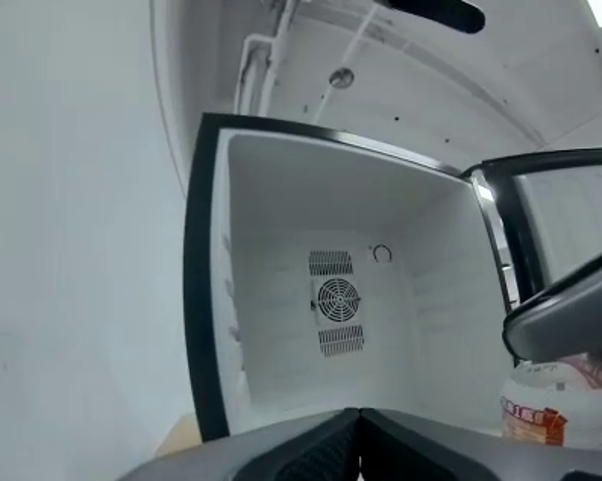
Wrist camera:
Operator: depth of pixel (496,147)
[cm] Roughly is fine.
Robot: 319 cm
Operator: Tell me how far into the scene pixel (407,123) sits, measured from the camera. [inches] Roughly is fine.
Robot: 121 in
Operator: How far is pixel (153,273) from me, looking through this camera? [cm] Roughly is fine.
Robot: 104 cm
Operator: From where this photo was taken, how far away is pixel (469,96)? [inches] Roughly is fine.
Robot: 95 in
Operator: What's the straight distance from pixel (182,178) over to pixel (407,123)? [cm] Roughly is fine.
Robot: 298 cm
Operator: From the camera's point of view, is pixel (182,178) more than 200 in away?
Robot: No
